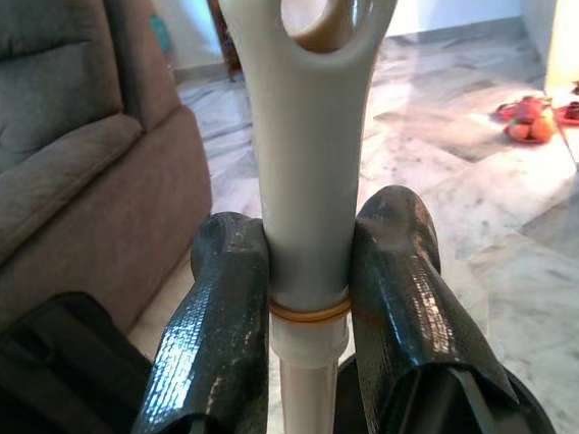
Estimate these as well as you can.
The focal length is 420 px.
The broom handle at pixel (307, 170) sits 8 centimeters from the camera.
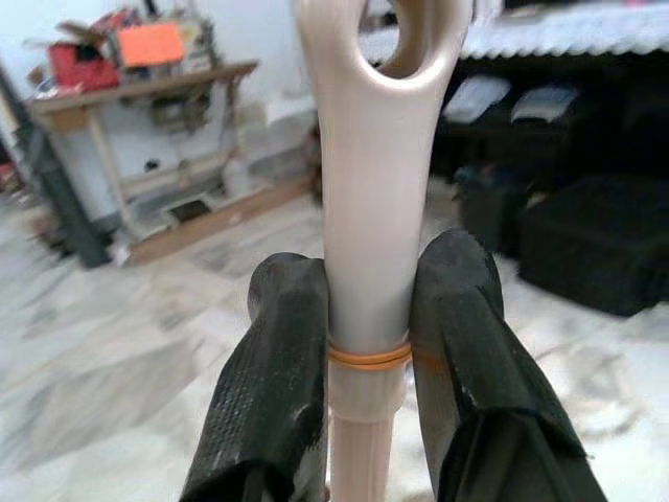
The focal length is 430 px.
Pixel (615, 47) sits 125 centimeters from the camera.
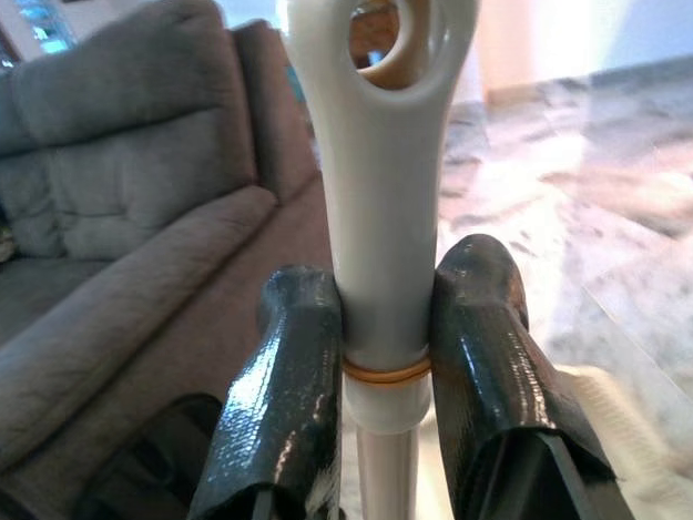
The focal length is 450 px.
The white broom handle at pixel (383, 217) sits 8 centimeters from the camera.
